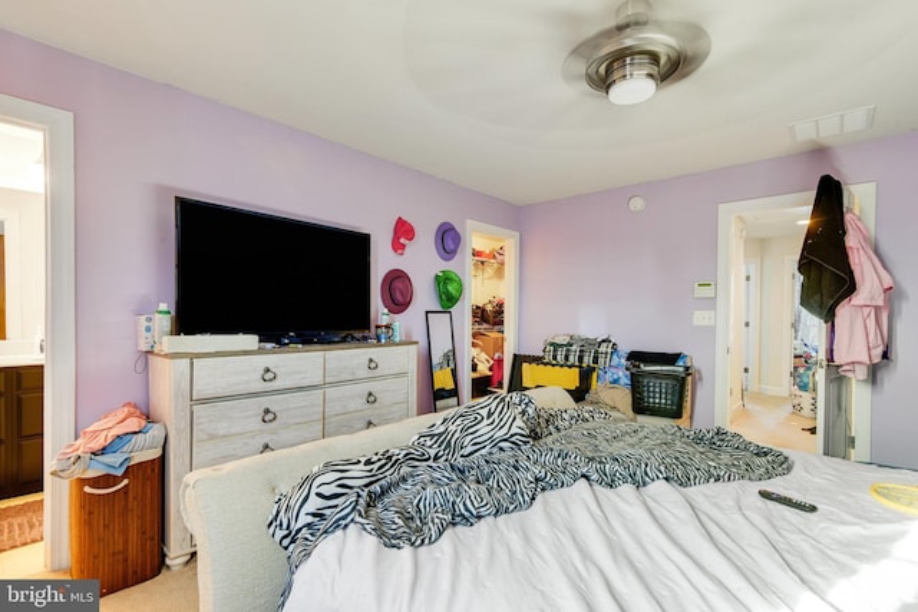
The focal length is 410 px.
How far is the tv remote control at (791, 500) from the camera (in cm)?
124.1
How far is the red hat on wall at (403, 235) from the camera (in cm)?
337.5
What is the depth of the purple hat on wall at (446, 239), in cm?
378.7
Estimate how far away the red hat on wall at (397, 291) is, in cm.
335.7
